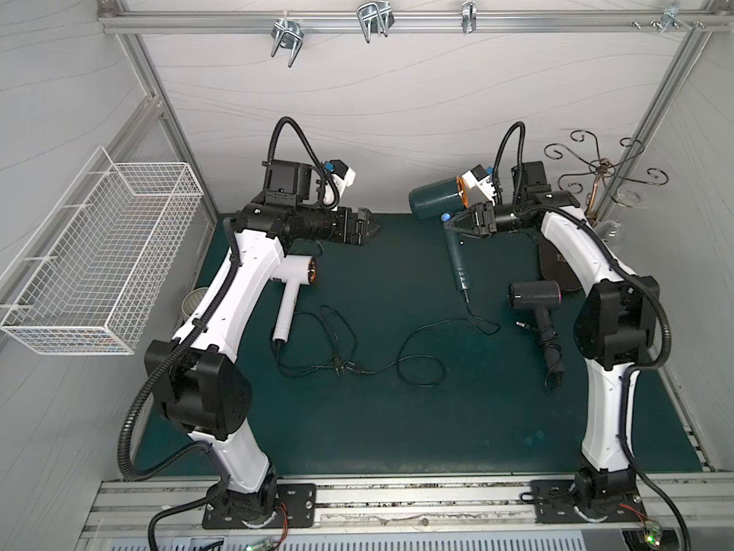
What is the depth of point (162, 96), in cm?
94.7
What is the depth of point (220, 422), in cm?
47.5
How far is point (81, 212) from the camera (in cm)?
69.6
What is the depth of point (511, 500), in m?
0.765
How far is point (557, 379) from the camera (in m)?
0.889
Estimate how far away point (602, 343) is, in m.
0.587
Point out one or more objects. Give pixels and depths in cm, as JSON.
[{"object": "white wire basket", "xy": [95, 276], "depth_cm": 70.1}, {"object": "green dryer black cord", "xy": [350, 373], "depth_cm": 91.4}, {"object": "white vent strip", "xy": [178, 550], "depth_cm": 71.2}, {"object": "metal u-bolt bracket", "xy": [376, 17], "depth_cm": 78.9}, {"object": "aluminium top rail", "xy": [111, 22], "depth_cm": 79.1}, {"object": "metal bolt bracket", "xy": [671, 16], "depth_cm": 78.2}]
